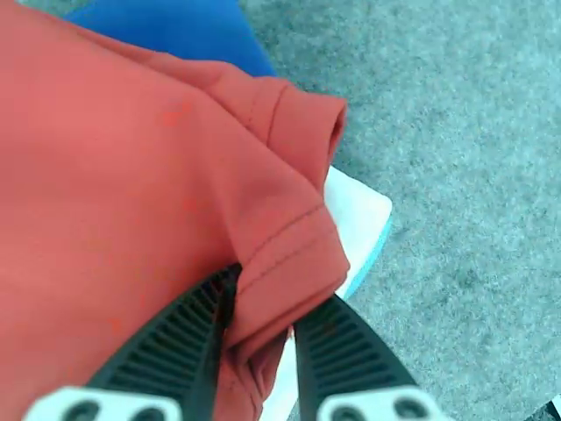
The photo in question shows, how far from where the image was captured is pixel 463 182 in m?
0.24

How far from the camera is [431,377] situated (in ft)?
0.79

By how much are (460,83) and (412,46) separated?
3.7 cm

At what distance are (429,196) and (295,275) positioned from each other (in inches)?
6.03

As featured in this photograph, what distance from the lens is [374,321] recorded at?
0.762 ft

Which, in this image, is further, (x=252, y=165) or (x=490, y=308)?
(x=490, y=308)

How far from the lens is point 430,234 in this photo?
23.7 cm

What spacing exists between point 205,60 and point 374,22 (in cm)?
10.2

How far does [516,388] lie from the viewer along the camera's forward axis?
25.0cm

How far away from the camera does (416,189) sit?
0.23 meters

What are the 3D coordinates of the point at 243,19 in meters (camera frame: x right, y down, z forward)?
(-0.022, -0.093, 0.193)

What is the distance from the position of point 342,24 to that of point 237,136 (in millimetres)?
140

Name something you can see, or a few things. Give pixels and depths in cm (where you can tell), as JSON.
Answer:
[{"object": "blue shirt", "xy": [180, 26], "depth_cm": 18.8}, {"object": "red shirt", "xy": [132, 174]}]

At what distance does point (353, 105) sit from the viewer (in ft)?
0.74

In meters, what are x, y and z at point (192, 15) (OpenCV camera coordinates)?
(-0.046, -0.093, 0.189)

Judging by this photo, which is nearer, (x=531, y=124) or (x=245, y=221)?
(x=245, y=221)

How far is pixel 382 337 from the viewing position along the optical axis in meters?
0.23
